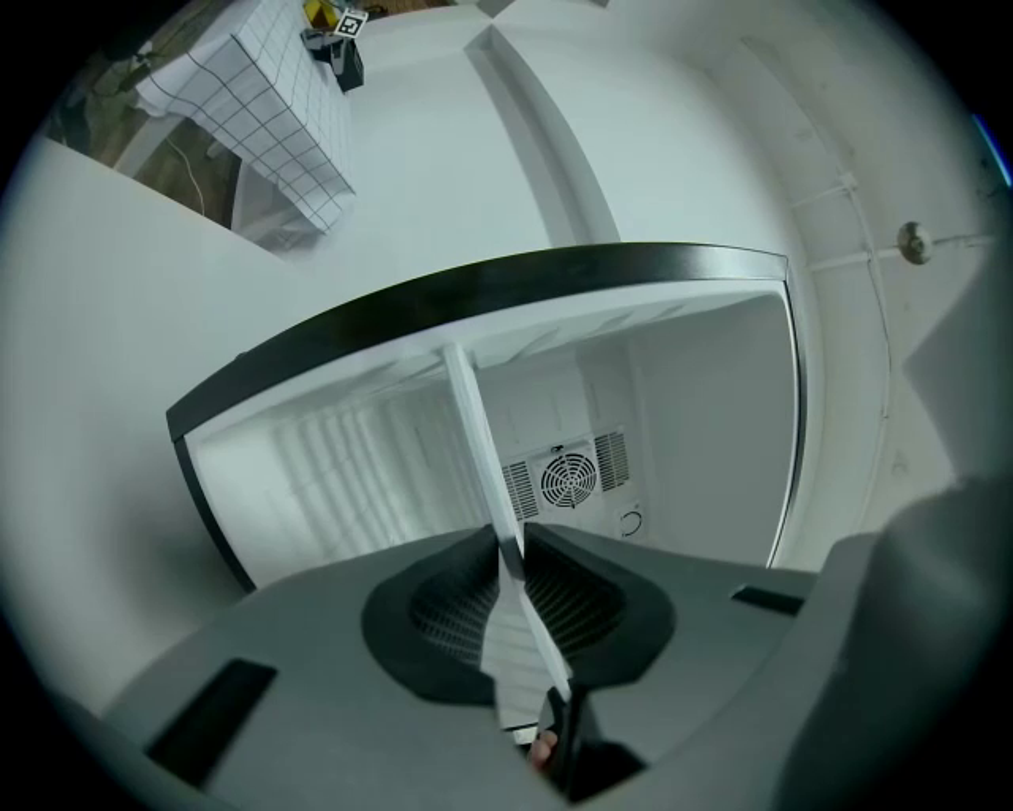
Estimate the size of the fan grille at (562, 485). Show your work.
Physical size: about 8.4 cm
Edges: (548, 500), (589, 459)
Apparent size = sqrt((589 - 548)^2 + (500 - 459)^2) = 58 px
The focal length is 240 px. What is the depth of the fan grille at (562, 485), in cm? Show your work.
Depth = focal length * physical size / apparent size = 240 * 8.4 / 58 = 34.8 cm
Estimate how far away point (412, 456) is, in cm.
28.7
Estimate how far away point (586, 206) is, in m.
0.658
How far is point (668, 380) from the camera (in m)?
0.265
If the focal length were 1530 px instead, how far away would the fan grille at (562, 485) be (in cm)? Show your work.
Depth = focal length * physical size / apparent size = 1530 * 8.4 / 58 = 221.6 cm
